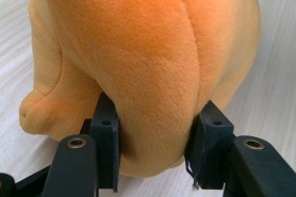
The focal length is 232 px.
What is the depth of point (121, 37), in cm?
6.8
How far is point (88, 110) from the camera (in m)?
0.103
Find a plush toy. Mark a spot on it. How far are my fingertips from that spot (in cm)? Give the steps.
Where the fingertips would meet: pixel (150, 111), depth ~ 11.4 cm
Plush toy: pixel (145, 48), depth ~ 6.8 cm
Forward = object depth - fingertip depth = 6.8 - 11.4 = -4.6 cm
Right of the fingertips ~ -0.5 cm
Down from the fingertips ~ -2.1 cm
Distance = sqrt(forward**2 + right**2 + down**2) = sqrt((-4.6)**2 + (-0.5)**2 + (-2.1)**2) = 5.1 cm
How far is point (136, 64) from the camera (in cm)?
7.1
